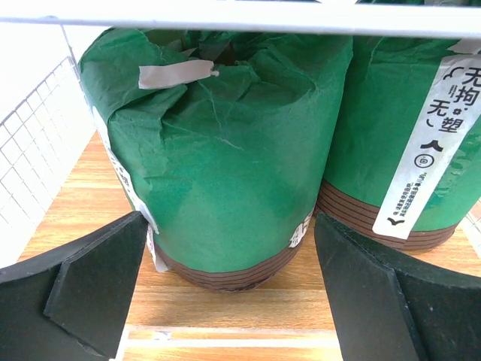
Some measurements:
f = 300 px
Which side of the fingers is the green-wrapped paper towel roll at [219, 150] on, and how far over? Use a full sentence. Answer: Measured sideways from the fingers, the position of the green-wrapped paper towel roll at [219, 150] is 0.1 centimeters left.
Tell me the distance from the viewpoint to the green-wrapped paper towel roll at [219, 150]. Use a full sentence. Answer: The green-wrapped paper towel roll at [219, 150] has a depth from the camera of 9.5 centimeters.
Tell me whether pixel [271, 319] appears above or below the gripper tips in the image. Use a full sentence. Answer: Pixel [271, 319] appears below the gripper tips in the image.
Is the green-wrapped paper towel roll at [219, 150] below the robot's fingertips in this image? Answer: No.
